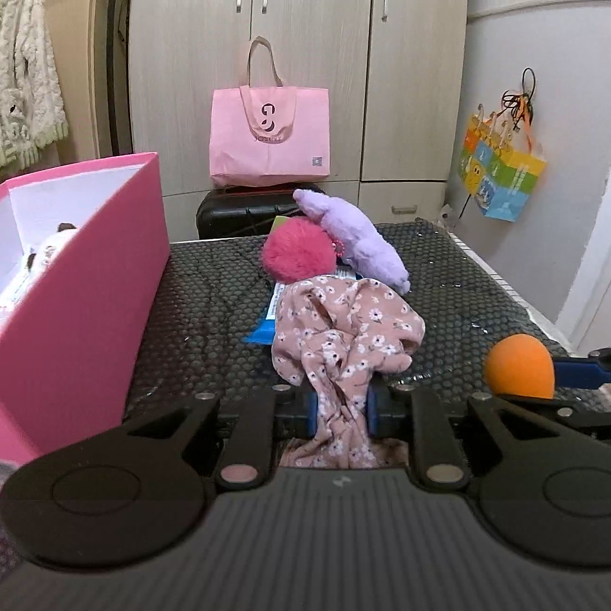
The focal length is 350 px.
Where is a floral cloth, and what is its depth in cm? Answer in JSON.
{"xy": [345, 329], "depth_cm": 14.8}
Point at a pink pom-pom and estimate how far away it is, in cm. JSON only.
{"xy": [298, 251], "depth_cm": 26.2}
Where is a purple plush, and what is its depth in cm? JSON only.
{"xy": [359, 231], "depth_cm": 27.8}
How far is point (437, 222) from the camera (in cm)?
118.8
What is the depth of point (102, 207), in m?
0.164
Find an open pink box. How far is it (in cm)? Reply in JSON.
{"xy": [99, 292], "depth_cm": 16.3}
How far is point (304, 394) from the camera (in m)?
0.111
